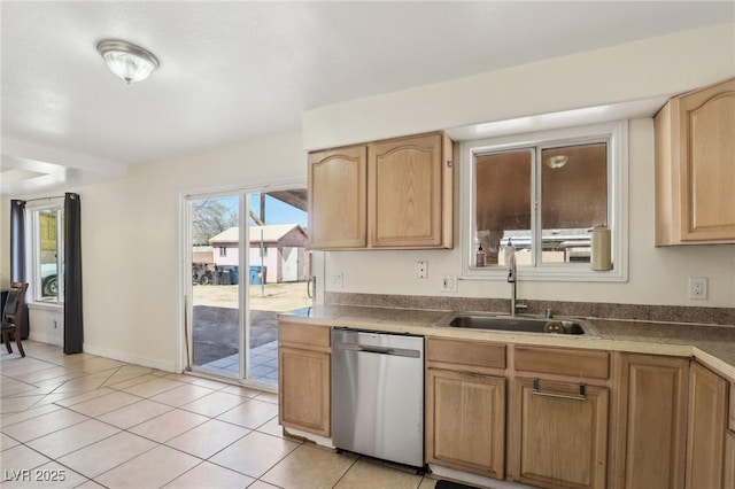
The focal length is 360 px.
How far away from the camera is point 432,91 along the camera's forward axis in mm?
2400

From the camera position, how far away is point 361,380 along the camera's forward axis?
2305mm

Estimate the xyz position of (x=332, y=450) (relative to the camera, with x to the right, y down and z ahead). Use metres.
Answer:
(-0.24, 1.41, 2.47)

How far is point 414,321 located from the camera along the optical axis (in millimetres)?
2291

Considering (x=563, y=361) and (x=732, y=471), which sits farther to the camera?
(x=563, y=361)

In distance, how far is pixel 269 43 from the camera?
6.22ft

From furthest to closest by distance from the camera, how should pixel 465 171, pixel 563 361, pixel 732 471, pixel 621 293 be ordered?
pixel 465 171
pixel 621 293
pixel 563 361
pixel 732 471

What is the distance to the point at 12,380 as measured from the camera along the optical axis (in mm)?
3834

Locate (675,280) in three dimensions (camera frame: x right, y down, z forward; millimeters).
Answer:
(1835, 215, 2145)

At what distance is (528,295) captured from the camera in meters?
2.47

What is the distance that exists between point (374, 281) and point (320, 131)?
1.26m

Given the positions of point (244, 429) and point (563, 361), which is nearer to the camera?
point (563, 361)

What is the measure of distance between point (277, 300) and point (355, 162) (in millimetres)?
1683

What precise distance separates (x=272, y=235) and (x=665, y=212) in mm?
3043

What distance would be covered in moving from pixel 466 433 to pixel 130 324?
166 inches

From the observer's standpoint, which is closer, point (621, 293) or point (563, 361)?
point (563, 361)

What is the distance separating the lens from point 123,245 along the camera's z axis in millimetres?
4473

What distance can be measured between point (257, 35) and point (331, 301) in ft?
6.61

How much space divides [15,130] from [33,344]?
3792 mm

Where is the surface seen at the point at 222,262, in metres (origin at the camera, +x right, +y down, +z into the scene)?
(-1.56, 0.19, 3.87)

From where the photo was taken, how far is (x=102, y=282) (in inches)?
185

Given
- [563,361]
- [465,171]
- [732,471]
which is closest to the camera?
[732,471]

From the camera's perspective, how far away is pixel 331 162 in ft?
9.06
